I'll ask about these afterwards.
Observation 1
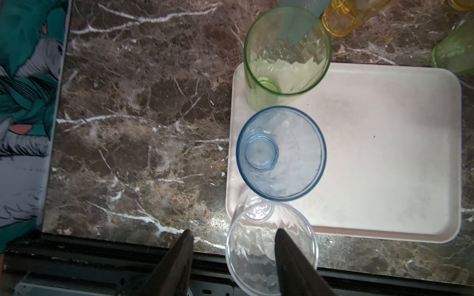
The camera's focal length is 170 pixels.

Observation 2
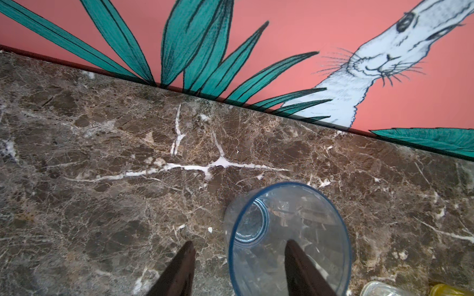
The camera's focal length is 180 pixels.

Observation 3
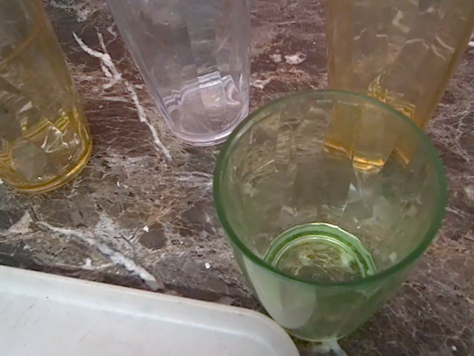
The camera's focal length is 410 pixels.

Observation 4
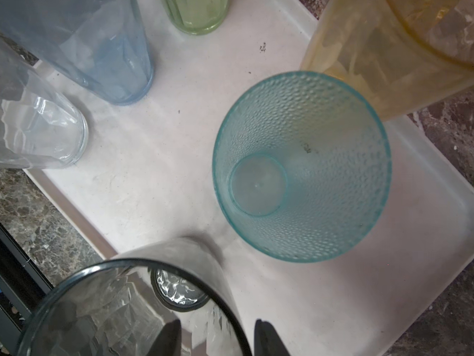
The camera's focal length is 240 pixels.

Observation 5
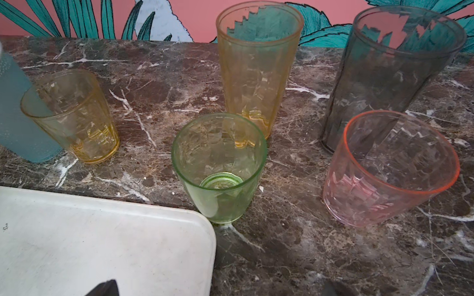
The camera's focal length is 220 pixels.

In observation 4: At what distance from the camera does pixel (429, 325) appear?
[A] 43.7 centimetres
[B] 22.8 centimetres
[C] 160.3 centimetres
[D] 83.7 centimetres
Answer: B
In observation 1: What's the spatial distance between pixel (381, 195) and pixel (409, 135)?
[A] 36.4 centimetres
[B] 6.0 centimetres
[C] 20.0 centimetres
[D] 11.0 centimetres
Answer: D
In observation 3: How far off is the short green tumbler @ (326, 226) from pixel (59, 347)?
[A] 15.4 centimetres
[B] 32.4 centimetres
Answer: A
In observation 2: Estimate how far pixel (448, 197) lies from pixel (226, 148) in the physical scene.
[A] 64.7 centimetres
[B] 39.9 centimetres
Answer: B
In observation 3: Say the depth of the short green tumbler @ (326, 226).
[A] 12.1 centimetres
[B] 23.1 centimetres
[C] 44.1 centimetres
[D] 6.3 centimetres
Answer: B
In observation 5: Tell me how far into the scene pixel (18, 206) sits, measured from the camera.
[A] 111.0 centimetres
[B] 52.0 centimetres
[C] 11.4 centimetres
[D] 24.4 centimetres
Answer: D
